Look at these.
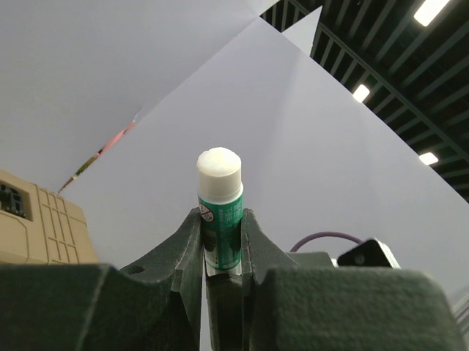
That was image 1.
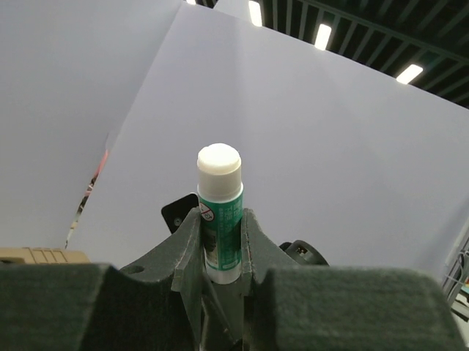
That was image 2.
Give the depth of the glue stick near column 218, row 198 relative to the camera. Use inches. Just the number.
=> 4.7
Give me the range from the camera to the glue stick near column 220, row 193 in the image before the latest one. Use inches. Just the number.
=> 4.7
